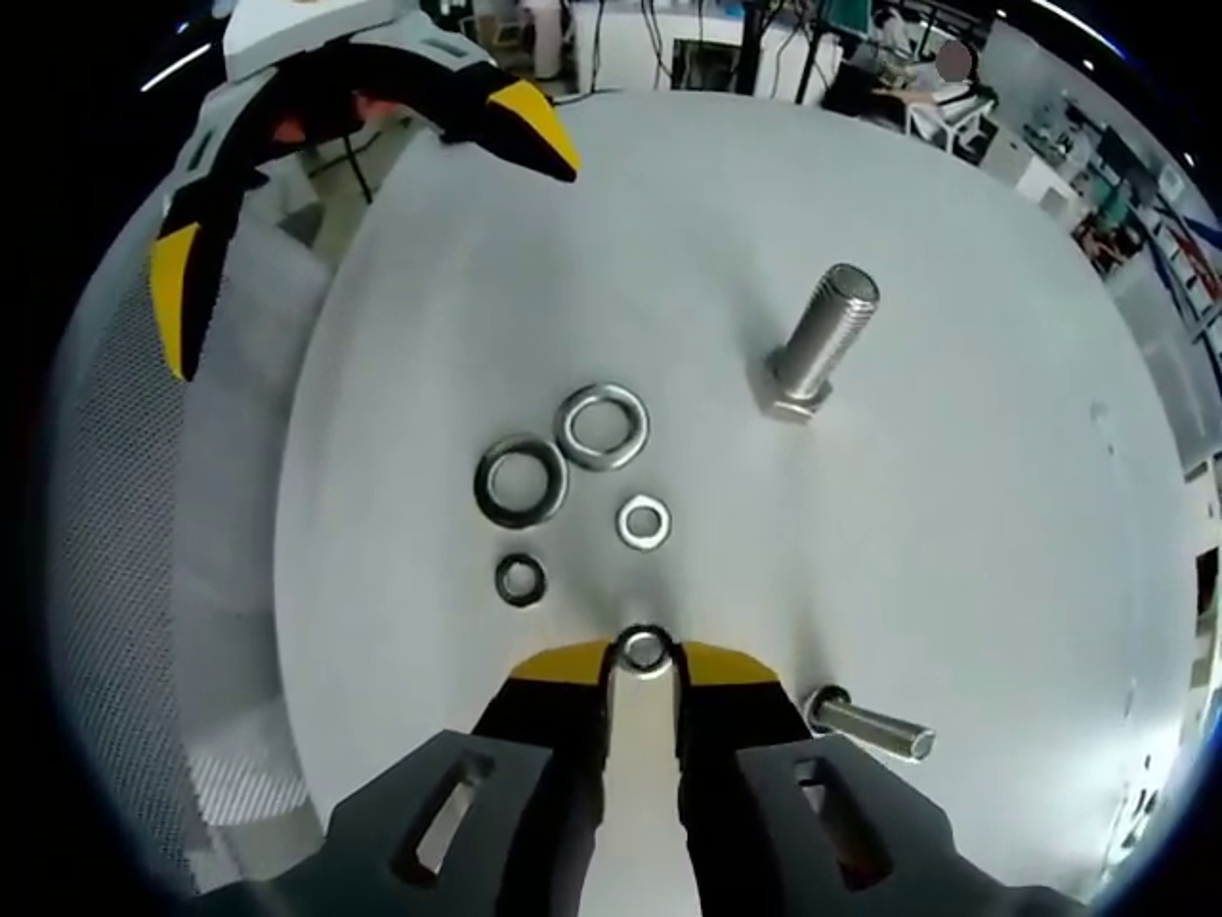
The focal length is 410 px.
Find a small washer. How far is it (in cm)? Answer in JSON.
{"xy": [642, 505], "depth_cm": 14.0}
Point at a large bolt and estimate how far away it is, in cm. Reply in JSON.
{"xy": [791, 383], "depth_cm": 13.9}
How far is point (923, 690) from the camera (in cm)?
11.2
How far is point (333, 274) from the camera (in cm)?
19.3
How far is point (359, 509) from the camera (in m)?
0.14
